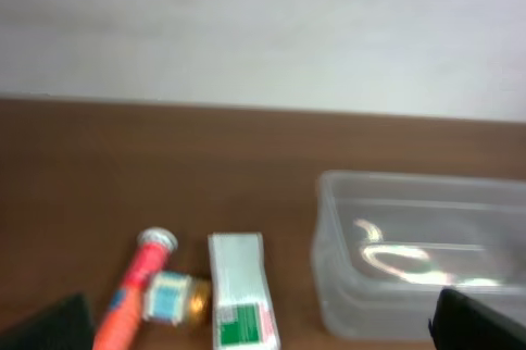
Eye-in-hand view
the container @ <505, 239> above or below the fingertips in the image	above
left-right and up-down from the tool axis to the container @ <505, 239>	right: 285 mm, then down: 171 mm
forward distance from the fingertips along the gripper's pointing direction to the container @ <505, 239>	276 mm
